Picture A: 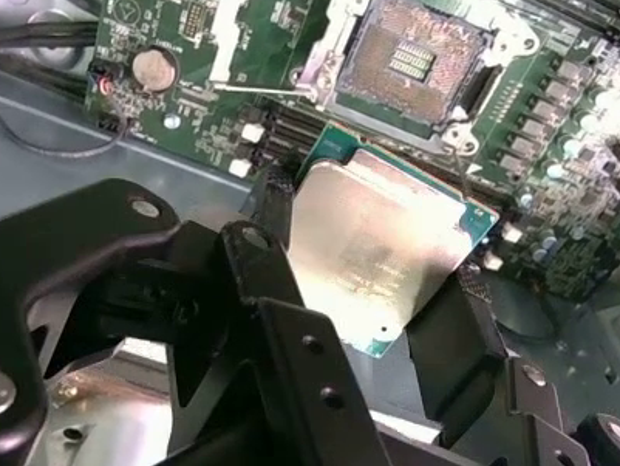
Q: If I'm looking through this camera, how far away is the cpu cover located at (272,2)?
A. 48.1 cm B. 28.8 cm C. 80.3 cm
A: B
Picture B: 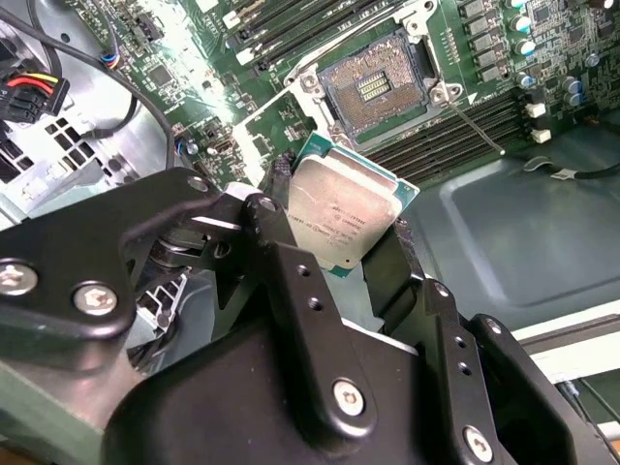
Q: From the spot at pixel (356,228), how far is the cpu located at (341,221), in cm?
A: 0.7 cm
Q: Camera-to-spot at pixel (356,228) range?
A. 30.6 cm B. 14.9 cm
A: B
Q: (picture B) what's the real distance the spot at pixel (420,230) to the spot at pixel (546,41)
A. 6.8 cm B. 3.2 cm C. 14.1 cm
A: C
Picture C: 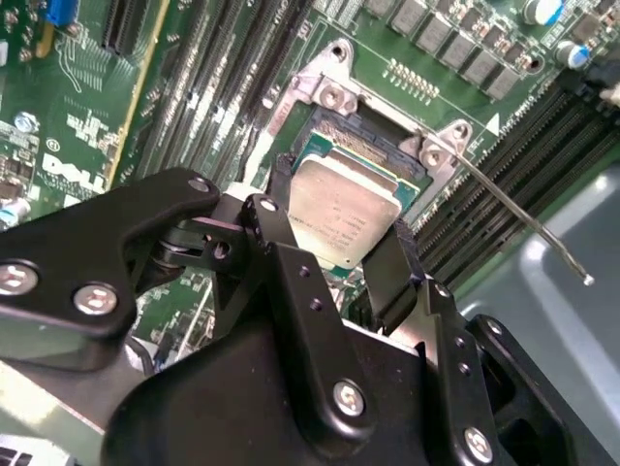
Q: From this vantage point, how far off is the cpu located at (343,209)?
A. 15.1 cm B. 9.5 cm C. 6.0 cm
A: A
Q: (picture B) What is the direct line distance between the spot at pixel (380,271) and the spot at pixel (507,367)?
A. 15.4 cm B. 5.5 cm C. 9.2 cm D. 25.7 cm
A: B
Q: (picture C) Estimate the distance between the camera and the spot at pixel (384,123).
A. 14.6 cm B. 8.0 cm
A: A
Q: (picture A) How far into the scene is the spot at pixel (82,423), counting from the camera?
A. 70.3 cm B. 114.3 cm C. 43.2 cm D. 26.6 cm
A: C
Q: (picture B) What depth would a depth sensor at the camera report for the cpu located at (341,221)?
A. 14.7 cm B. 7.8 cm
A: A
